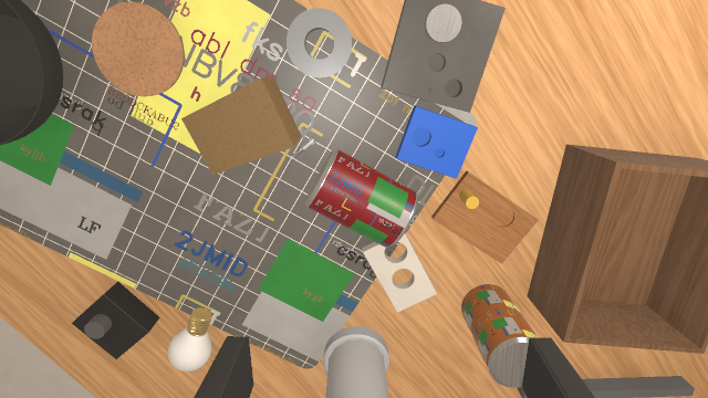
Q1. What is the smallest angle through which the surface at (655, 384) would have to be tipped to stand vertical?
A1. 2 degrees

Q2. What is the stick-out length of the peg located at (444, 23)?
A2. 0.014 m

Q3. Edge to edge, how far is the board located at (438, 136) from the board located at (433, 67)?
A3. 0.009 m

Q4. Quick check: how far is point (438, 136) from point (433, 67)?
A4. 0.076 m

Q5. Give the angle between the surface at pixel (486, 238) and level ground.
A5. 0 degrees

